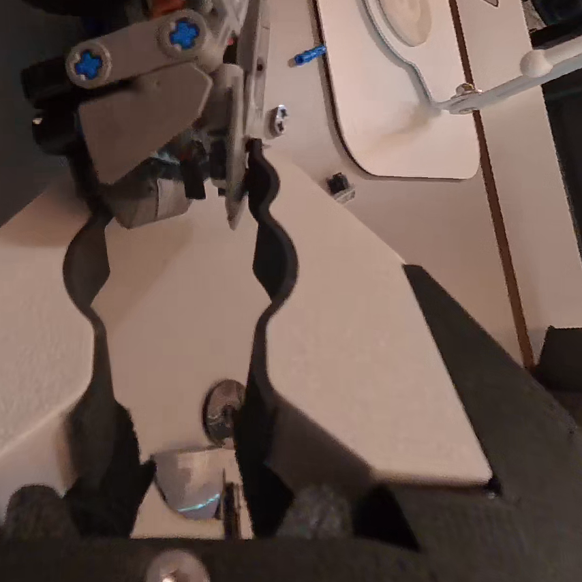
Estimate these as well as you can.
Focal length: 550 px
Query: How much distance separates the camera from pixel (371,288), in inches? A rough figure will do. Just the number.
Result: 4
Query: Work out how far pixel (530,381) is from the camera's viewpoint. Report lengths in inches. A rough figure will do. Just the number.
Result: 3
Query: How far is pixel (190,358) from where the picture was taken, in inches? A rough figure will do. Just the number.
Result: 8
Query: Of pixel (41,211) and pixel (181,197), which sits deeper in the scene?
Result: pixel (181,197)
Query: How far off is pixel (181,197) from pixel (530,381), in inches? A rough figure will do. Just the number.
Result: 3
Query: Between pixel (371,288) and pixel (190,358), how far is it, in inches? A rough figure will do. Just the number.
Result: 5
Query: What's the as-the-crow-flies distance from pixel (332,309) to pixel (41,211), in inches? A rough figure will do. Just the number.
Result: 2
